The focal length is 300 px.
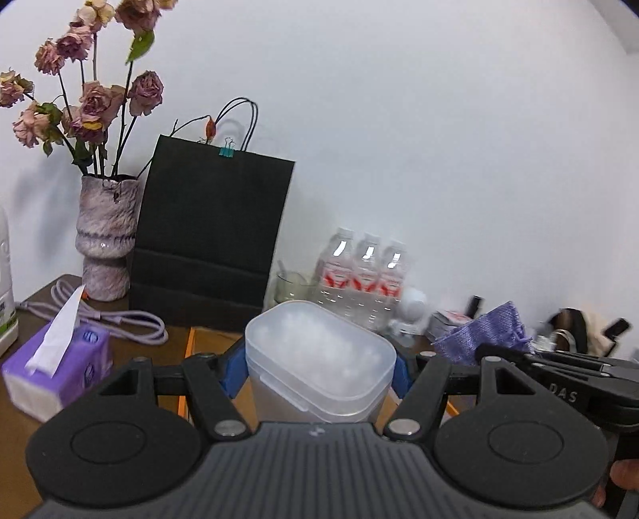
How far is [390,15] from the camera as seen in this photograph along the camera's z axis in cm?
50.6

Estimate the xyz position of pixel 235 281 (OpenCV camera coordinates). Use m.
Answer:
(-0.145, 0.025, 0.516)

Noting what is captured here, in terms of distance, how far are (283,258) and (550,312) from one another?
996mm

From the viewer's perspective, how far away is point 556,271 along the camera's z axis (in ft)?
2.665

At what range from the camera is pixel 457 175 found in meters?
0.654

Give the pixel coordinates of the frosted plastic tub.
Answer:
[320,361]

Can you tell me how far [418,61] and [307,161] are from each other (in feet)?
1.231

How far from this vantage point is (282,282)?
63.1 centimetres

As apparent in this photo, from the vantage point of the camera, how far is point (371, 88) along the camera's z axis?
0.561m

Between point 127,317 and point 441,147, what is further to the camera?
point 441,147

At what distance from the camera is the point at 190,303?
50.5 centimetres

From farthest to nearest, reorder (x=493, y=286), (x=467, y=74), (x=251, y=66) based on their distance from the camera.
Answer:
1. (x=493, y=286)
2. (x=467, y=74)
3. (x=251, y=66)

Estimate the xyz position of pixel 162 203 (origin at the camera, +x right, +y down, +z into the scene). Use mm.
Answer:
(-266, -109, 454)

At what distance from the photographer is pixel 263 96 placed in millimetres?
532

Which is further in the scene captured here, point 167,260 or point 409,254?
point 409,254

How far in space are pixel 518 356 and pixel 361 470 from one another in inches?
7.30

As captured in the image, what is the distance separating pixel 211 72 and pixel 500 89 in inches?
29.05

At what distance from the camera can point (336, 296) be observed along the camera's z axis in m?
0.633
